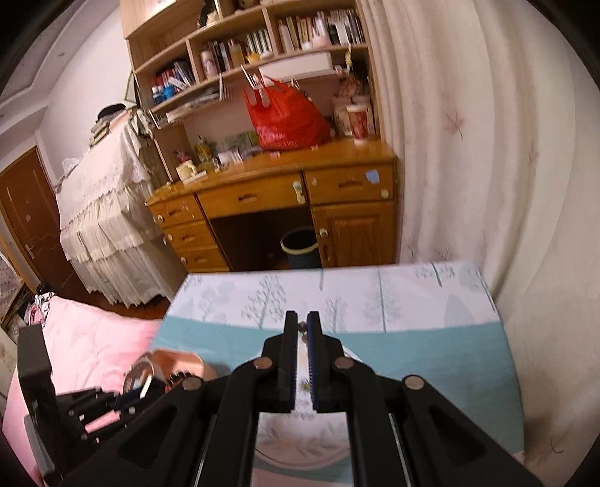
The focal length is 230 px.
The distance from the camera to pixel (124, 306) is 1.454 meters.
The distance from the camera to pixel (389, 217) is 0.870 meters.
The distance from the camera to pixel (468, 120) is 0.300 meters.
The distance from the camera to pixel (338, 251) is 1.018 meters.
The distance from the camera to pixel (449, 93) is 0.297 meters.
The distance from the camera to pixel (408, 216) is 0.706 meters.
